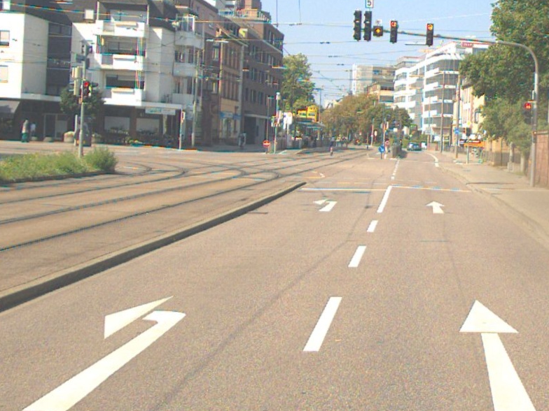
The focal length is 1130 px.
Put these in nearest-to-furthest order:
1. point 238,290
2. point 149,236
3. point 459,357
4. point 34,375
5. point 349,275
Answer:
1. point 34,375
2. point 459,357
3. point 238,290
4. point 349,275
5. point 149,236

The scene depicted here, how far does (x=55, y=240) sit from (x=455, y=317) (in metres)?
8.43

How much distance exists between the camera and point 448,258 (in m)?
15.8

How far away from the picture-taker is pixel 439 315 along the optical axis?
34.5 ft

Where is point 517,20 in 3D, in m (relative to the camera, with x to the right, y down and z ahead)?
(11.37, -8.30, 52.12)

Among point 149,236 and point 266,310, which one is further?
point 149,236

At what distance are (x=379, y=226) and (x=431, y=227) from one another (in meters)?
1.00

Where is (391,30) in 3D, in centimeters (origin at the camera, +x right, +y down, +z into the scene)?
(446, -642, 4316)

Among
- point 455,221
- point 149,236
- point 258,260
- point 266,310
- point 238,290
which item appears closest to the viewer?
point 266,310

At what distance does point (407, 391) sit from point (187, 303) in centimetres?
447

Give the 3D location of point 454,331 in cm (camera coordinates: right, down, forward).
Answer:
(149, 101, 938)

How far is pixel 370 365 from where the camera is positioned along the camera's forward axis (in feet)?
26.9

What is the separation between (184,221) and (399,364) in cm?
1341

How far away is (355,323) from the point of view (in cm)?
1008

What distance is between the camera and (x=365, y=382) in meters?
7.55

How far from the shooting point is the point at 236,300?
11.6 metres

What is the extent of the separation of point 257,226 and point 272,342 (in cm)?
1289

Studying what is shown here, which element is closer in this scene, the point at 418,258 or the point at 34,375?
the point at 34,375

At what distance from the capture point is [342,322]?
10.2 meters

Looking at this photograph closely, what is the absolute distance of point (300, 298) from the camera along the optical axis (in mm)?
11530

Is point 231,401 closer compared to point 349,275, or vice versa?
point 231,401

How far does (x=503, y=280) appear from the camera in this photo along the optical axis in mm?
13175

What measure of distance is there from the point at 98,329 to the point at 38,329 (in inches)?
19.4
